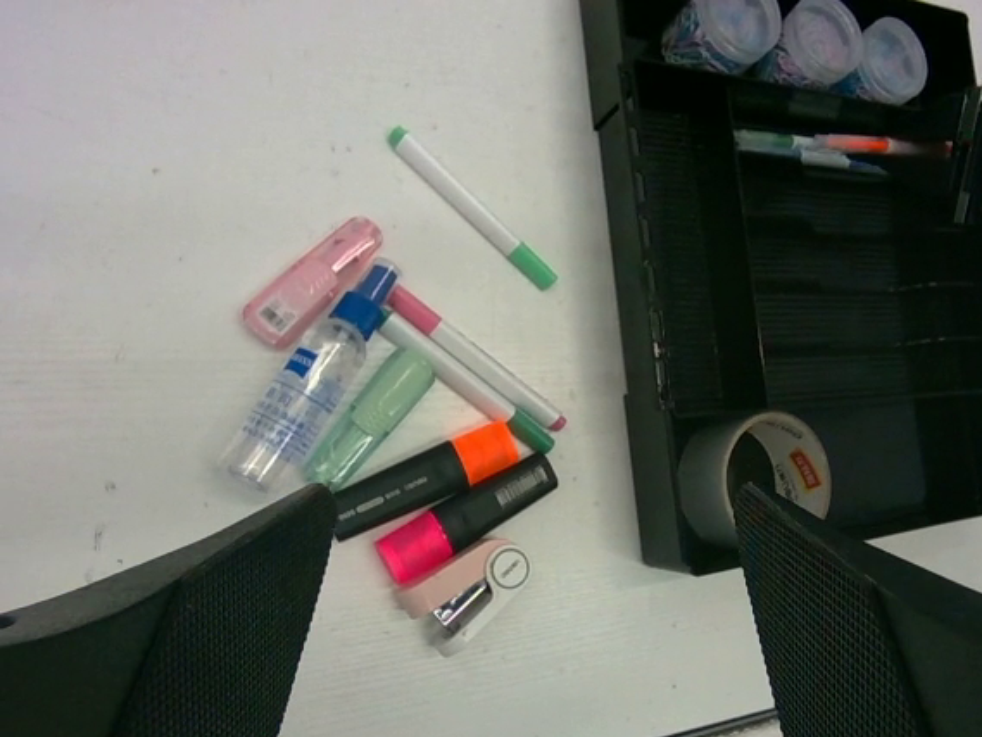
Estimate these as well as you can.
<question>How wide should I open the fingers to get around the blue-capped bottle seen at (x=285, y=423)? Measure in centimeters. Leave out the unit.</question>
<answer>3.0</answer>
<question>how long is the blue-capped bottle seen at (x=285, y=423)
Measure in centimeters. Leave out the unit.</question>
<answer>12.9</answer>
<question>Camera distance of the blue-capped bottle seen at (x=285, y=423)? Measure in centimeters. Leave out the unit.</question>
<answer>31.4</answer>
